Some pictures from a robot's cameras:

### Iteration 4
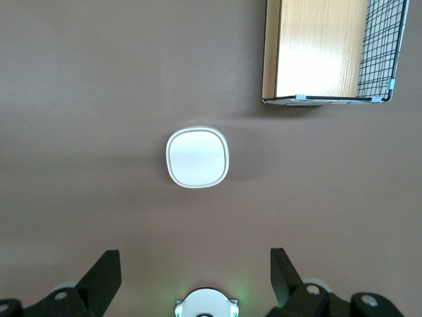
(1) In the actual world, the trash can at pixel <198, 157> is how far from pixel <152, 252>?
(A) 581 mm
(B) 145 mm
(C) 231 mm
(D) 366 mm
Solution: D

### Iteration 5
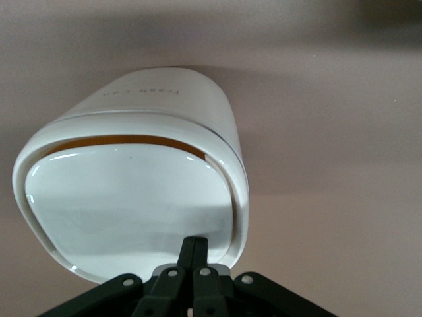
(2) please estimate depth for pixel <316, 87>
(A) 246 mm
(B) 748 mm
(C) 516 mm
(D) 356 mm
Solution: A
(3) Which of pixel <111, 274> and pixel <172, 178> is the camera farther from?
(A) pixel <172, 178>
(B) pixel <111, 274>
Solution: B
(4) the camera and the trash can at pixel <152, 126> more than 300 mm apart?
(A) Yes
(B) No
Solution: B
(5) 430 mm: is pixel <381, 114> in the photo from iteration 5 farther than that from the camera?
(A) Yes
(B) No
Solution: B
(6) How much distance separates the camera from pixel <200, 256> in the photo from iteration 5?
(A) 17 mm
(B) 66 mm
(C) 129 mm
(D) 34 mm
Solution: C
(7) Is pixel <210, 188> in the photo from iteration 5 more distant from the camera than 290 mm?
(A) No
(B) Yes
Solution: A
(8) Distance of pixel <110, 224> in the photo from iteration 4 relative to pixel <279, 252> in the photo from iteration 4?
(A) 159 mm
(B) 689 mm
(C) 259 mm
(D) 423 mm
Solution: B
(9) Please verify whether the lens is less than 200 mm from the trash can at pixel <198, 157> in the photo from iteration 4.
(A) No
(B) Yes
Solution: A
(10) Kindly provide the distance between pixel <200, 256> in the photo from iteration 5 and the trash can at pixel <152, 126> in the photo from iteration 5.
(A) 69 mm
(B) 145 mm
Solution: A
